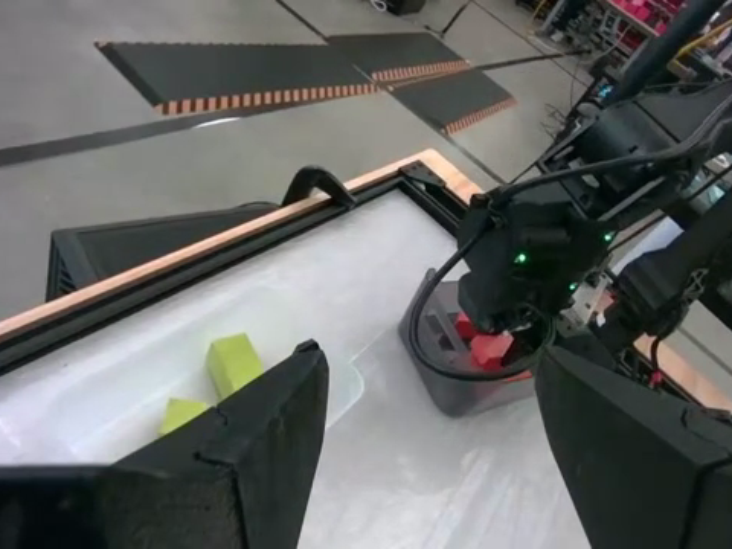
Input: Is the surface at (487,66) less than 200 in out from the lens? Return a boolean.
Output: True
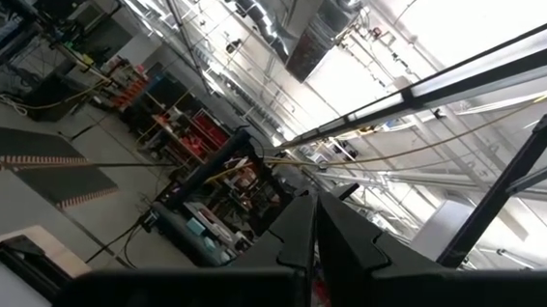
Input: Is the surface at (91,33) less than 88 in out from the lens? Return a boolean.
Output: False
